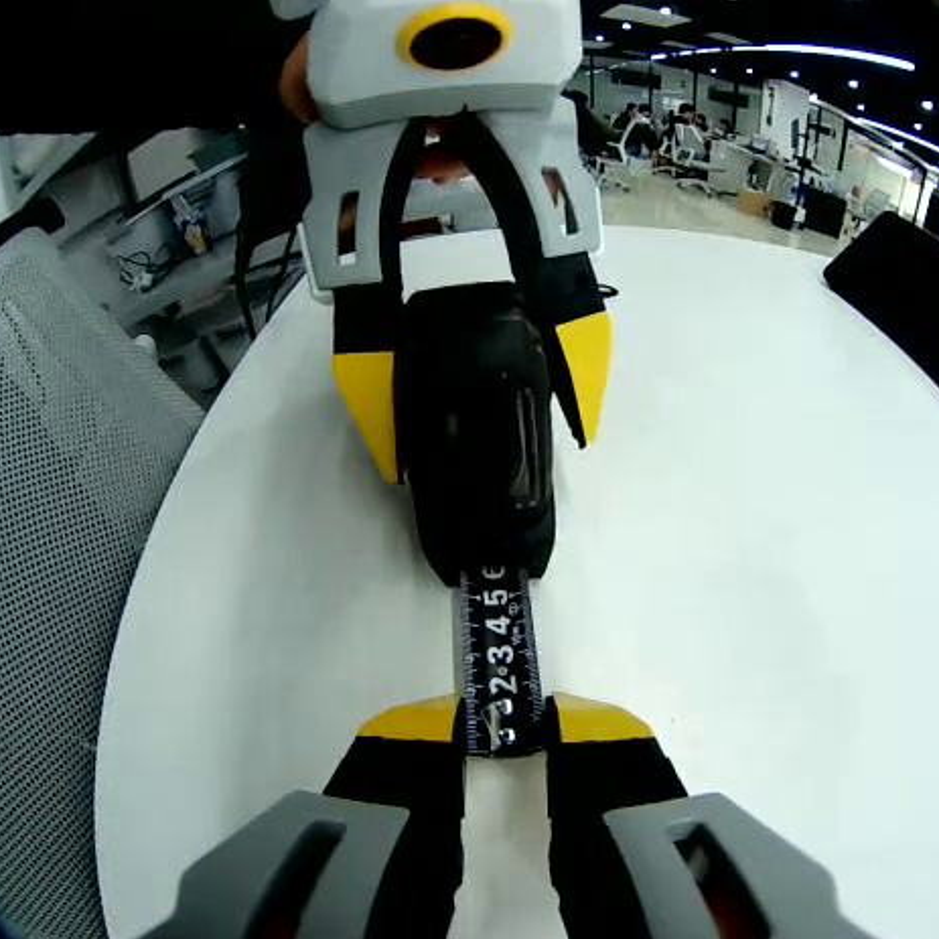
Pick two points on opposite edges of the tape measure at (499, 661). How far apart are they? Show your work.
True span ~ 2.2 cm
Edges: (463, 663), (536, 660)
Apparent span = sqrt((536 - 463)**2 + (663 - 660)**2) = 73 px
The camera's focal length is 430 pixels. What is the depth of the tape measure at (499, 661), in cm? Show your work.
Depth = focal length * true span / apparent span = 430 * 2.2 / 73 = 13.0 cm
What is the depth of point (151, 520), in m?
0.20
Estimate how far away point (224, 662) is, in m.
0.14
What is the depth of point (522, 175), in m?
0.11
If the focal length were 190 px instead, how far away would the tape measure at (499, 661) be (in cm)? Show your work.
Depth = focal length * true span / apparent span = 190 * 2.2 / 73 = 5.7 cm
